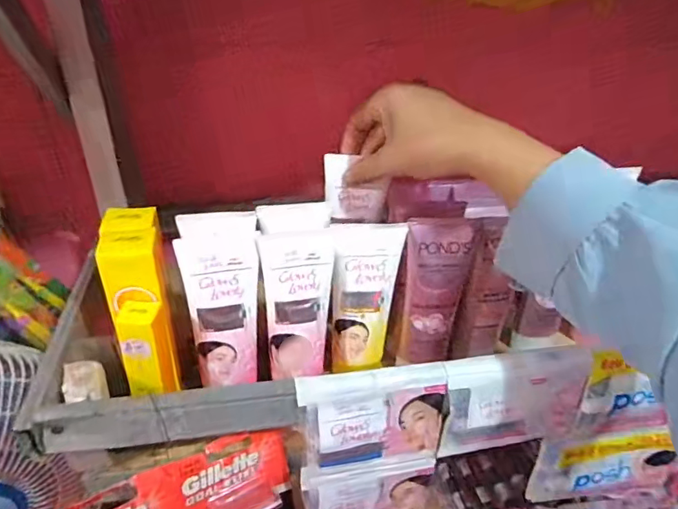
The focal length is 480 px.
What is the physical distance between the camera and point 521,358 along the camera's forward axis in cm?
35.8

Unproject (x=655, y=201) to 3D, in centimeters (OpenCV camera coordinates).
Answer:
(17.7, -2.8, 28.4)

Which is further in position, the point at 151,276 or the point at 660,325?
the point at 151,276

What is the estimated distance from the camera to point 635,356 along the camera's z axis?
288mm

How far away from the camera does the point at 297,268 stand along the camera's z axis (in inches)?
14.10

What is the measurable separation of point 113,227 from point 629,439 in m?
0.47

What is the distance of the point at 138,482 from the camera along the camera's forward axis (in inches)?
12.17

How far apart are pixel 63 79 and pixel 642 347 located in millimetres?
480

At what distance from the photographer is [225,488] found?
1.140 ft

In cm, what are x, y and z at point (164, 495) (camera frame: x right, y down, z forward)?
(-12.2, 16.8, 32.0)

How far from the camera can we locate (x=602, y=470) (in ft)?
1.44

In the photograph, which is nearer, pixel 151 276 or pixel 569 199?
pixel 569 199

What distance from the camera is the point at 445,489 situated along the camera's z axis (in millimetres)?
773

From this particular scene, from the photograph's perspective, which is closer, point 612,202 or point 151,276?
point 612,202

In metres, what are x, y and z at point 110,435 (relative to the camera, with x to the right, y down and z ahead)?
(-0.153, 0.122, 0.308)

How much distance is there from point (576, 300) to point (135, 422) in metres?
0.30

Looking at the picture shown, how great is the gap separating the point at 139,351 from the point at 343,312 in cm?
16.1

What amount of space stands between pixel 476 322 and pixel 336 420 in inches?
6.80

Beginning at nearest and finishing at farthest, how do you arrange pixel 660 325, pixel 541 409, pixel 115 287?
1. pixel 660 325
2. pixel 115 287
3. pixel 541 409

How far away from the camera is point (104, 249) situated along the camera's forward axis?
0.33 m

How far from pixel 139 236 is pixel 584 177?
29.6 cm

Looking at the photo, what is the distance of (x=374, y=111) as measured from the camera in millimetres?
374

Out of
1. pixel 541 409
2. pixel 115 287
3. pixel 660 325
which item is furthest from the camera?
pixel 541 409
